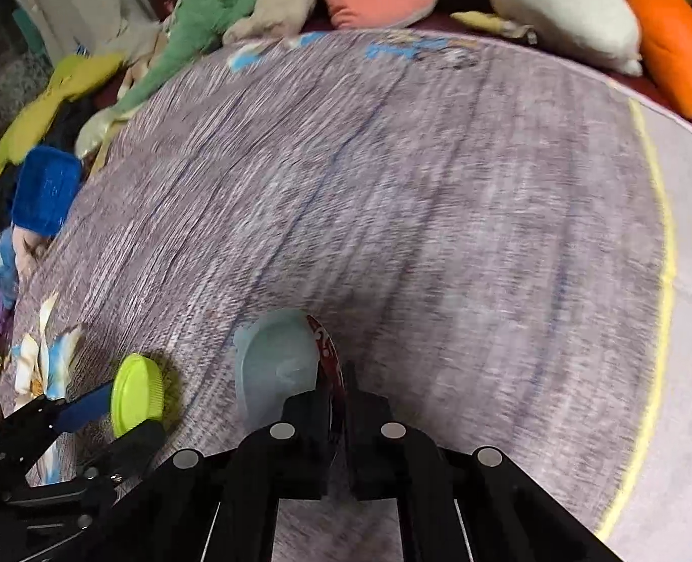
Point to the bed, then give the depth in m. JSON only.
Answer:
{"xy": [441, 195], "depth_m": 0.178}

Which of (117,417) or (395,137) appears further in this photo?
(395,137)

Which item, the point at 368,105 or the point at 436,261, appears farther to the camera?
the point at 368,105

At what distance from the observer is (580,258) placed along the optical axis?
0.140 meters

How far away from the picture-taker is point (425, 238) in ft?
0.551

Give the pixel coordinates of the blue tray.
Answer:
(44, 198)

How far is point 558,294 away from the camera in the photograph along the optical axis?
0.448 feet

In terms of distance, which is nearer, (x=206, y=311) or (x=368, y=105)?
(x=206, y=311)

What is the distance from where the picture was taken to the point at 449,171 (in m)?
0.185

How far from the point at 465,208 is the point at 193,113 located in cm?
34.1

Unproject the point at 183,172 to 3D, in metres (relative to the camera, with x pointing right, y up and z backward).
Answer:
(-0.158, 0.108, -0.262)

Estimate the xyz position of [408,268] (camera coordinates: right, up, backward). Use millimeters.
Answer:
(33, 7, -163)

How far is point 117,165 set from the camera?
0.327m

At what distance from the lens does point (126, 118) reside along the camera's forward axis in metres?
0.350

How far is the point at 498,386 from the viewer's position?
0.127 meters

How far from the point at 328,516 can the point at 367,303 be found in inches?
4.38

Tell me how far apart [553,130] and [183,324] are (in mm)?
305

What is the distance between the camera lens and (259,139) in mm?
248

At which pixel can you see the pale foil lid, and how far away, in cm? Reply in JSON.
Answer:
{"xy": [278, 367], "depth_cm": 12.4}

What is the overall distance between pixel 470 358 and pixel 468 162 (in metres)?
0.127
